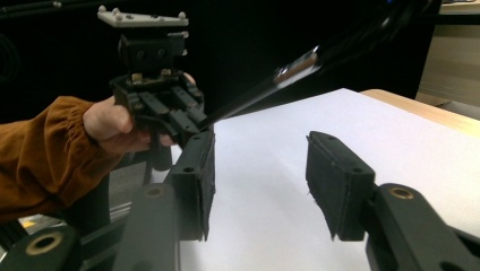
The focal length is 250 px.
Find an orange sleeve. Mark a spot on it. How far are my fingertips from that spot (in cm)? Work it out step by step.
Where the fingertips would meet: at (258, 148), depth ≈ 11.2 cm
Orange sleeve: at (56, 165), depth ≈ 29.7 cm
Ahead = object depth - fingertip depth = 29.7 - 11.2 = 18.5 cm
Right of the fingertips ≈ -23.2 cm
Down from the fingertips ≈ 3.1 cm
Straight-line distance = √(ahead² + right² + down²) = √(18.5² + (-23.2)² + 3.1²) = 29.8 cm
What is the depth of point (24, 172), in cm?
30.2
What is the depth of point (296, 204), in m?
0.307
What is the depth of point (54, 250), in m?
0.049
